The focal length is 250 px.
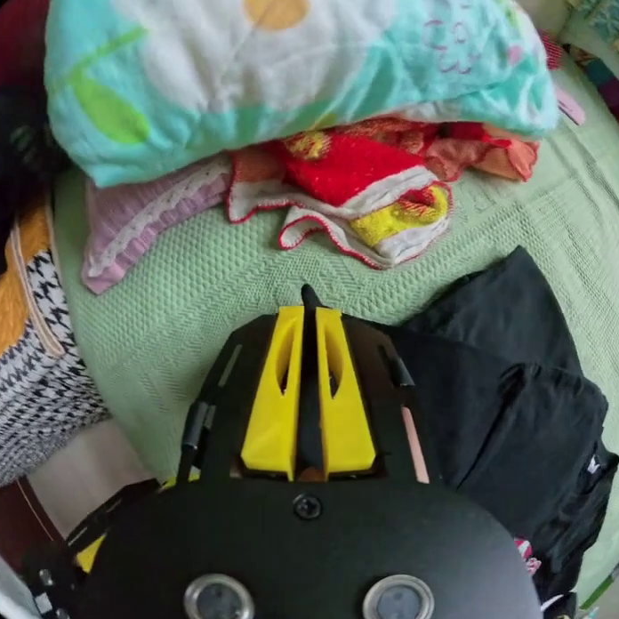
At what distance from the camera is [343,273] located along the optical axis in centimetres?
19.3

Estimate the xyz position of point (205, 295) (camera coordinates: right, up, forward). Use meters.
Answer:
(-0.086, 0.012, 0.194)

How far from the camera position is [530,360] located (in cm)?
16.3

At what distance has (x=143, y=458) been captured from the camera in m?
0.194

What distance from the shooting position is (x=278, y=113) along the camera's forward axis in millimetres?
96

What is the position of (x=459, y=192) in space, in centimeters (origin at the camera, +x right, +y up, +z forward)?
(14.7, 11.7, 20.3)

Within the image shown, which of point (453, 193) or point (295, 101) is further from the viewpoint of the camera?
point (453, 193)

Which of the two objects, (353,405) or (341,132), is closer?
(353,405)

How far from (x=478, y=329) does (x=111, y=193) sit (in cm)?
29.3

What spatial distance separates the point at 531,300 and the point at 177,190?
1.031ft

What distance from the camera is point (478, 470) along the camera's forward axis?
13.9cm

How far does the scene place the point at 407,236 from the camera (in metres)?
0.183

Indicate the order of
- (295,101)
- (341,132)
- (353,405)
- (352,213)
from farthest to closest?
(352,213) → (341,132) → (295,101) → (353,405)

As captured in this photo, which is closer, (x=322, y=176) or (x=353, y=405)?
(x=353, y=405)

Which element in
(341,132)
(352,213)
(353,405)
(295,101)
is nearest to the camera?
(353,405)

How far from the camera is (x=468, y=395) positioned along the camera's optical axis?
15.1 centimetres

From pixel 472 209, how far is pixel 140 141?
26.4cm

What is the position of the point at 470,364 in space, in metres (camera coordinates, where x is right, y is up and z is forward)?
(0.118, -0.039, 0.156)

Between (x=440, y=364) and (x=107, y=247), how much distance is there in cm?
27.2

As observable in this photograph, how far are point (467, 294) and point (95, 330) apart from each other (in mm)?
331

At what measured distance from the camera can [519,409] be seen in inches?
6.09

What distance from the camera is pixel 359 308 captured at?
0.189m

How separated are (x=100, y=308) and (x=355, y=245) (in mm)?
243
